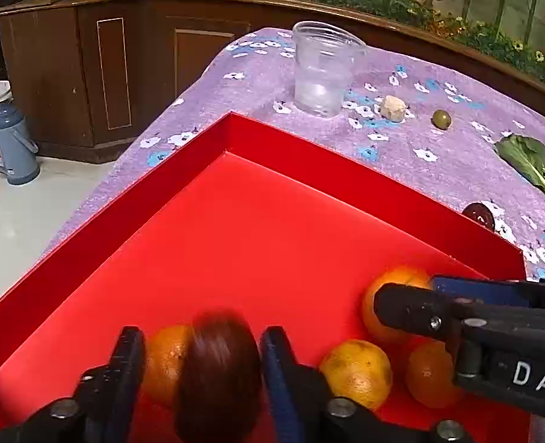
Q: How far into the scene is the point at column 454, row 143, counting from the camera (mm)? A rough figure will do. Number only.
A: 394
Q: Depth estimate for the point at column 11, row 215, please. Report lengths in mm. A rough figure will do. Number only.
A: 1177
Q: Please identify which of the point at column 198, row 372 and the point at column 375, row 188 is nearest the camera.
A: point at column 198, row 372
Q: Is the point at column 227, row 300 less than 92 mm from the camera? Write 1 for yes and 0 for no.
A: 0
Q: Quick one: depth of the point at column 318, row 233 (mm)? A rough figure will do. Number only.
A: 230
